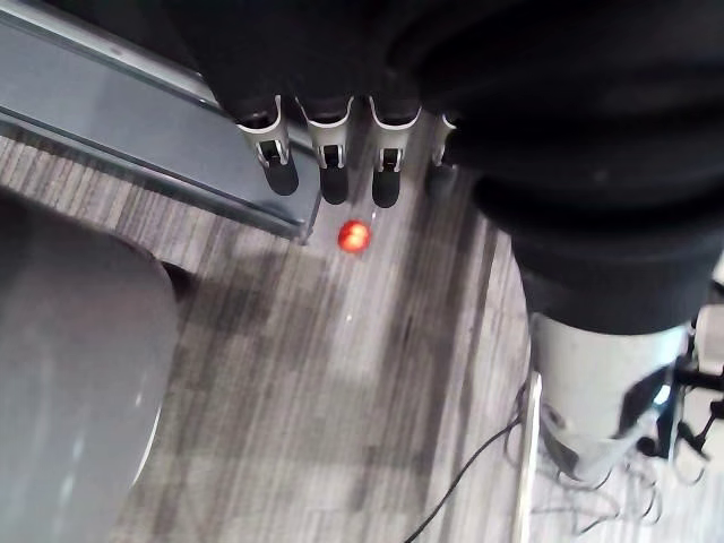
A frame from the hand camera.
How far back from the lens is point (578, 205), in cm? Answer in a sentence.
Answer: The camera sees point (578, 205) at a depth of 6.8 cm.
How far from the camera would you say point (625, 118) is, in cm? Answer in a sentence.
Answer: In this image, the depth of point (625, 118) is roughly 5.2 cm.
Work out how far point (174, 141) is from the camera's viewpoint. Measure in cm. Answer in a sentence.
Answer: The camera's distance to point (174, 141) comes out to 45.4 cm.
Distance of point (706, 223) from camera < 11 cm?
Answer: Yep
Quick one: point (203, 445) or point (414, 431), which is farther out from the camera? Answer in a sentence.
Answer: From the camera's viewpoint, the farther of point (414, 431) and point (203, 445) is point (414, 431).
